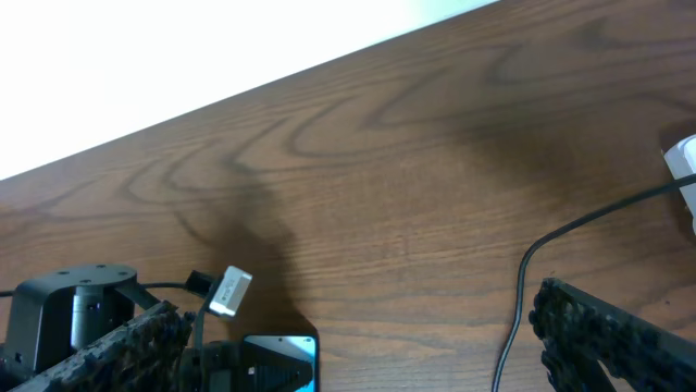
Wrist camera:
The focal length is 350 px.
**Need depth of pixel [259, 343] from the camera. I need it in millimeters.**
365 millimeters.

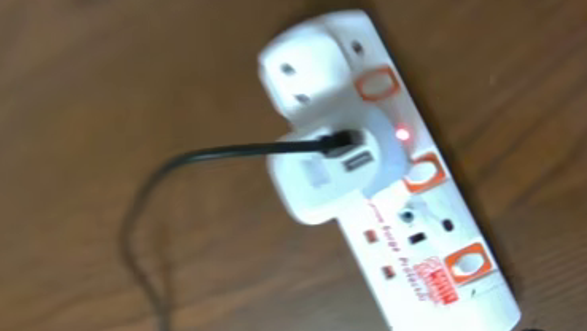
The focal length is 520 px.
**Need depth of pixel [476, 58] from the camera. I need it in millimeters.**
307 millimeters.

